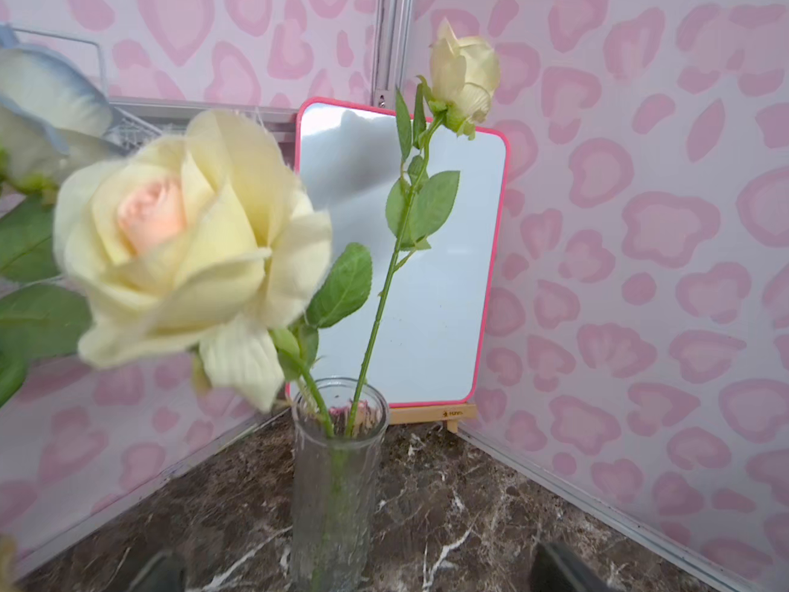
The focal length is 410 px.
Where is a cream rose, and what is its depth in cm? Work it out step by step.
Pixel: (464, 60)
Opposite edges: (430, 68), (495, 91)
Span in pixels = √((495 - 430)² + (91 - 68)²) = 69 px
Real span ≈ 5.7 cm
Distance from the camera = focal length × real span / span in pixels = 410 × 5.7 / 69 = 33.9 cm
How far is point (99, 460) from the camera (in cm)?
43.1
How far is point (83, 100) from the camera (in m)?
0.166
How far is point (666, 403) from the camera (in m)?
0.503
